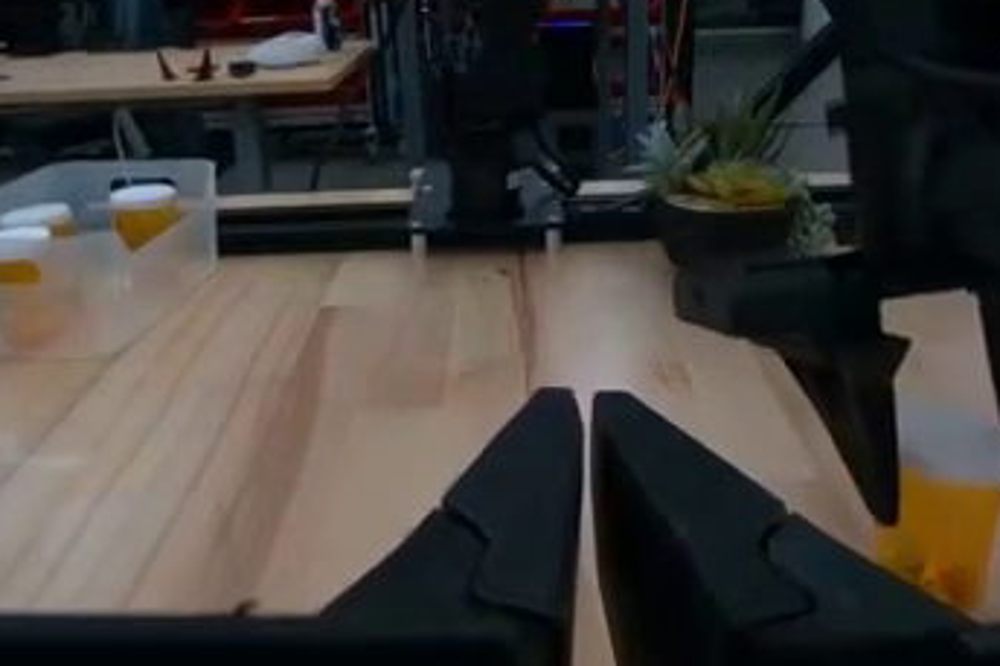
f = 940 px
The sideways and vertical offset from the gripper's axis to the white cap seen at x=954, y=443 is 149 millimeters right and 117 millimeters down.
The white cap seen at x=954, y=443 lies ahead of the gripper tips, along the gripper axis, by 202 millimeters.
